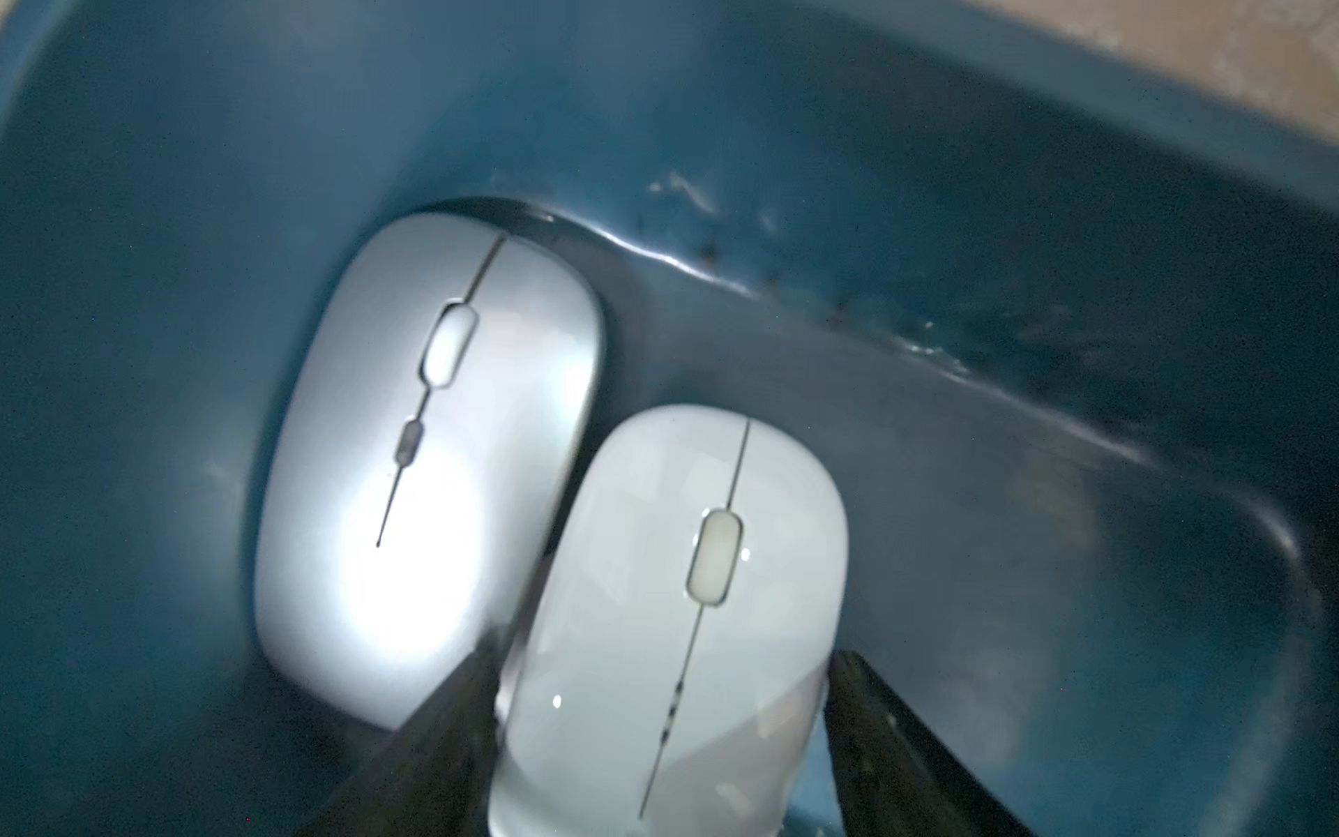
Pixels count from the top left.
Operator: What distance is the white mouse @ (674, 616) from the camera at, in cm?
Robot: roughly 8.2 centimetres
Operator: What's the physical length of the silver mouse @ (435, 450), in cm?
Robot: roughly 10.0 centimetres
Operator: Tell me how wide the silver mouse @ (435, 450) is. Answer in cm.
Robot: roughly 5.7 centimetres
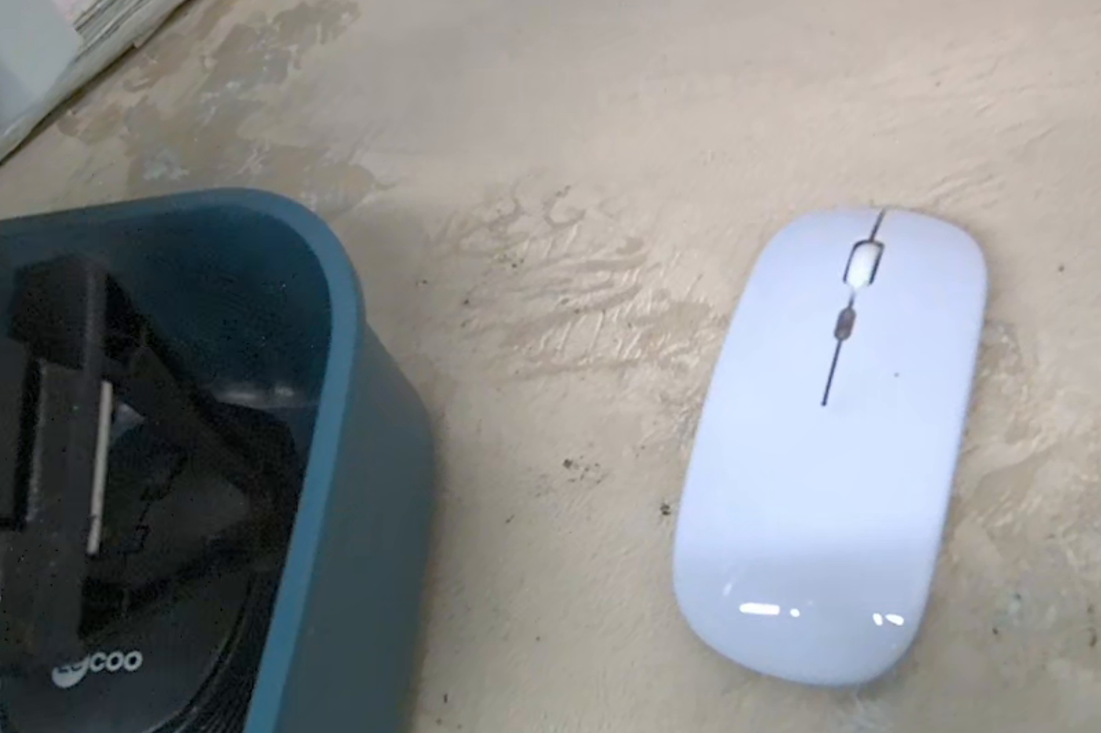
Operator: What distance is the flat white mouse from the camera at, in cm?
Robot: roughly 20.0 centimetres
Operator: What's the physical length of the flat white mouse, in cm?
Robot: roughly 10.9 centimetres
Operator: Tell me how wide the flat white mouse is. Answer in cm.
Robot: roughly 5.7 centimetres
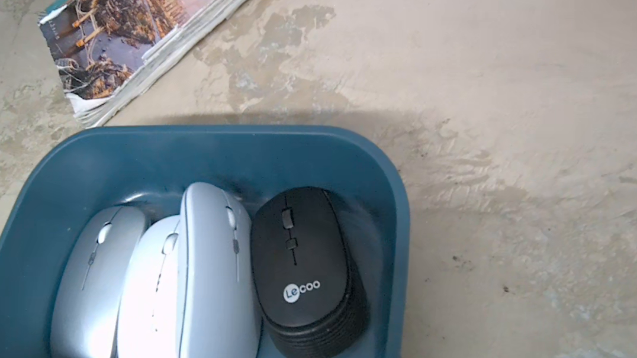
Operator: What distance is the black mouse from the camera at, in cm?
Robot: roughly 21.8 centimetres
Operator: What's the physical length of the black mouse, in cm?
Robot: roughly 9.7 centimetres
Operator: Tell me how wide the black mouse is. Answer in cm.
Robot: roughly 5.7 centimetres
